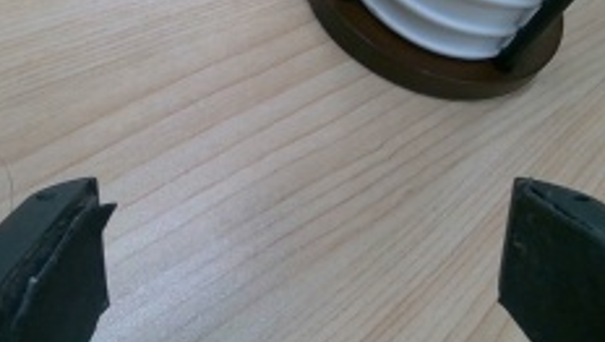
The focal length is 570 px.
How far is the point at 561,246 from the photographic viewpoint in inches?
3.46

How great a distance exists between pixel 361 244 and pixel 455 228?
34 millimetres

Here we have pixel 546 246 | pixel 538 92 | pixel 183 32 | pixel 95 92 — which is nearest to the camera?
pixel 546 246

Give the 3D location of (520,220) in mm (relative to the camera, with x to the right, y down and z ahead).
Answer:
(35, 8, 97)

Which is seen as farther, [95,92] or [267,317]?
[95,92]

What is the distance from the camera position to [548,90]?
23.5cm

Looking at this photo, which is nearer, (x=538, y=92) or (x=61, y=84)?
(x=61, y=84)

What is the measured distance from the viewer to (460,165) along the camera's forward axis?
0.666 ft

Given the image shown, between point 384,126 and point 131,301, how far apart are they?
0.105m

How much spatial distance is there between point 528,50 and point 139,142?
15.1 centimetres

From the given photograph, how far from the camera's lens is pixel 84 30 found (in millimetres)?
188

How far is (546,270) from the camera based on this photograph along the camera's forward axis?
0.300 ft

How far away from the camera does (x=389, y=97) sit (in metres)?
0.210

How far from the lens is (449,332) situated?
170 millimetres

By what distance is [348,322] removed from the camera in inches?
6.39

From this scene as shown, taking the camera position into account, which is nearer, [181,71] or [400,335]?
[400,335]

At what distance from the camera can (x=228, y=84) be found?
0.634ft

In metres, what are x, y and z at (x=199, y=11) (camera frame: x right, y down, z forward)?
(-0.038, -0.059, 0.206)

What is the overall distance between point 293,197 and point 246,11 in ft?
0.258

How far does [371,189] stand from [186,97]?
0.068 meters

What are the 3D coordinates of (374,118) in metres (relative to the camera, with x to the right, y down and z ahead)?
(0.024, -0.018, 0.203)

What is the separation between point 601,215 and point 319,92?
12.7 centimetres

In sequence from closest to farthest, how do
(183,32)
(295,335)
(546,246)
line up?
(546,246)
(295,335)
(183,32)
